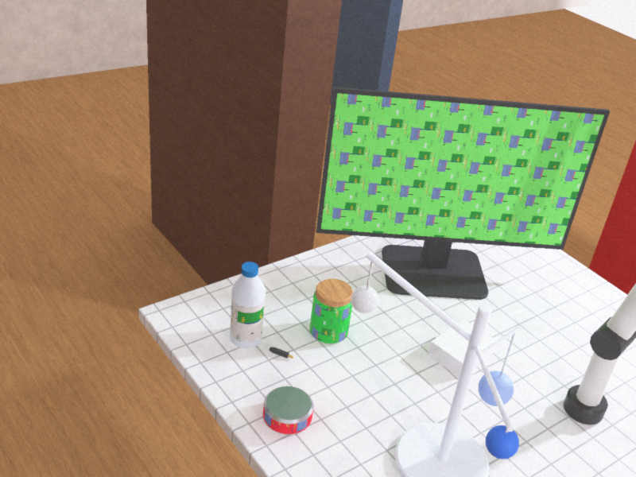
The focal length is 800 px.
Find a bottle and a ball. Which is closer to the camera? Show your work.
Bottle: at (247, 308), depth: about 144.8 cm
Ball: at (364, 300), depth: about 120.9 cm
Compare the depths: 120.9 < 144.8
Closer to the camera: ball
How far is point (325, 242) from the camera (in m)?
3.339
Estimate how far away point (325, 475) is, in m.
1.283
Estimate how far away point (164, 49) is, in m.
2.777
